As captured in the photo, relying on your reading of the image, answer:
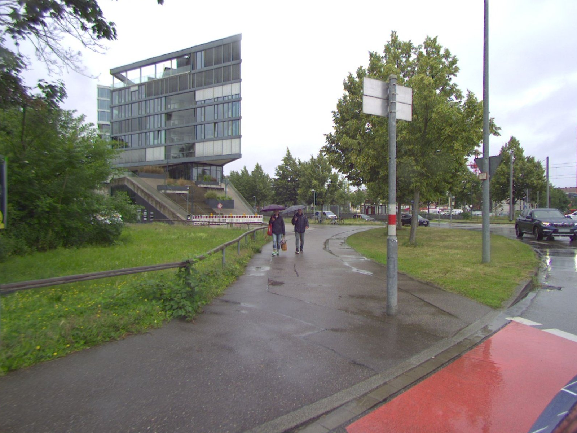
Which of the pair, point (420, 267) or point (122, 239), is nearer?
point (420, 267)

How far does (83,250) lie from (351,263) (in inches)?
393

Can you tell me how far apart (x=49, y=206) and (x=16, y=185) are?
139cm

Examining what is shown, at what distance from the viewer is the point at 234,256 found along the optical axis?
30.4 ft

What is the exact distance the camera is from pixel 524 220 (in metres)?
21.3

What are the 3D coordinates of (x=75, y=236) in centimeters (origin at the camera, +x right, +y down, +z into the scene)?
(-915, 83, 1528)

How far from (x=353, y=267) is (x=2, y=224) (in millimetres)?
13068

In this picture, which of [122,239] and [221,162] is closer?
[122,239]

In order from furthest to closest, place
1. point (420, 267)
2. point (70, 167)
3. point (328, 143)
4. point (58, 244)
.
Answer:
point (328, 143) > point (70, 167) > point (58, 244) > point (420, 267)

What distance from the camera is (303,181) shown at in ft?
195

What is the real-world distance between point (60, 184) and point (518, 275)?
660 inches

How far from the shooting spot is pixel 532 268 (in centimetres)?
902

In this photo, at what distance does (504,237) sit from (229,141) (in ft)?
152

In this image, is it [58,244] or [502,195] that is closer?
[58,244]

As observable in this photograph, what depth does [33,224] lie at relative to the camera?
14.0 metres

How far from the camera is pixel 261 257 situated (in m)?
11.6

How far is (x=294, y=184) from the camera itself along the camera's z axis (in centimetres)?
6670

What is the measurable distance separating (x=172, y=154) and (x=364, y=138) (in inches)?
2197

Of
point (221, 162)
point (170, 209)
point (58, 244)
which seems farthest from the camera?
point (221, 162)

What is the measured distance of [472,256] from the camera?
37.9 feet

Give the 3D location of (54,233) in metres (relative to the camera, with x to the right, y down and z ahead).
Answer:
(-9.58, 0.67, 14.59)

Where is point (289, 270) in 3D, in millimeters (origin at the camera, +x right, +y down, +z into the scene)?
(25, 1319, 9210)

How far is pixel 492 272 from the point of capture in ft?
27.9
